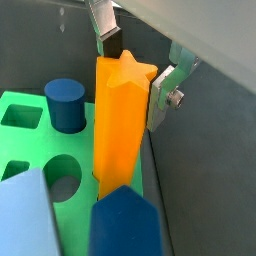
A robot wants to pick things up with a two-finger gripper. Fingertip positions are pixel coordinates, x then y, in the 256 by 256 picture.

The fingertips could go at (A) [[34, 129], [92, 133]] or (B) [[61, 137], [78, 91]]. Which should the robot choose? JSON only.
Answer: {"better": "B", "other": "slips"}

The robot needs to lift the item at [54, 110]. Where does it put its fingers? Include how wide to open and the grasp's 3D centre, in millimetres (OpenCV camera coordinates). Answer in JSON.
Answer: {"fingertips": [[38, 104], [94, 116]], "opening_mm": 85, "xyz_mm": [-89, -20, 240]}

